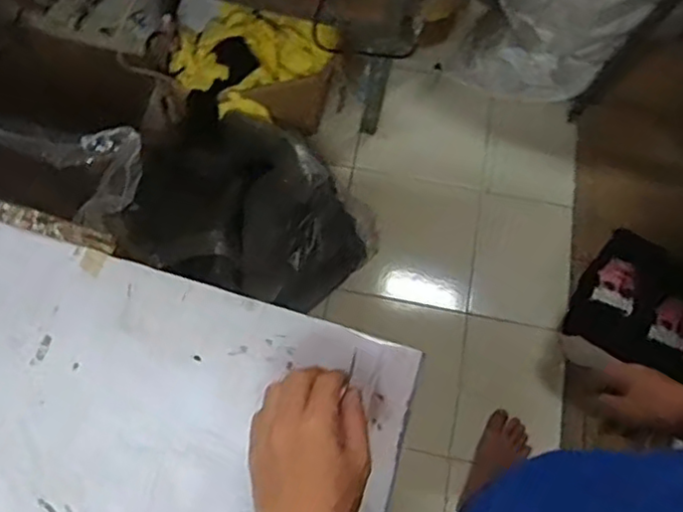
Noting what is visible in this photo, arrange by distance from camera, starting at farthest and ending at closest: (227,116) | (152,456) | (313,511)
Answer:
(227,116) → (152,456) → (313,511)

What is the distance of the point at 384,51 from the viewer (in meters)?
1.33

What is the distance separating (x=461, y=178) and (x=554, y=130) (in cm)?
25.6

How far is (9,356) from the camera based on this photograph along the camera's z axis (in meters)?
0.55

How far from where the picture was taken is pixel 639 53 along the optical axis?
158.2 cm

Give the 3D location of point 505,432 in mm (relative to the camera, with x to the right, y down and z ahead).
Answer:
(317, 342, 1304)

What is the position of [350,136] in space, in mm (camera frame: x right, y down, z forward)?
(20, -281, 1566)

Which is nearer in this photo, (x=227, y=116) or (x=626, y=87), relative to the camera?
(x=227, y=116)

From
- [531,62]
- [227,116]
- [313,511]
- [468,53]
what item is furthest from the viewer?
[468,53]

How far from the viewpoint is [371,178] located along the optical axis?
1.56 m

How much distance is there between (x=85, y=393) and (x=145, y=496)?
0.10 m

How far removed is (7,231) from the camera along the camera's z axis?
589 millimetres

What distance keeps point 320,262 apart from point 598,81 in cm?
81.1

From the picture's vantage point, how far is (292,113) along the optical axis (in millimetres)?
1418

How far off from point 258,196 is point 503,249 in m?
0.57

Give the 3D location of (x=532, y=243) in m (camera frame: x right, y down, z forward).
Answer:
(0.431, -0.029, 1.521)

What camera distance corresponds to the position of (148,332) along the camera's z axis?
0.56 metres

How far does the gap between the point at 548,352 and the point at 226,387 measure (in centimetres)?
103.4

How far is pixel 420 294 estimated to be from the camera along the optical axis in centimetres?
148.9

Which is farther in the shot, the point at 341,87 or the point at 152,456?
the point at 341,87

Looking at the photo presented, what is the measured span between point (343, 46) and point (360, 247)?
1.411 feet

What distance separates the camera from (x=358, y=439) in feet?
1.56
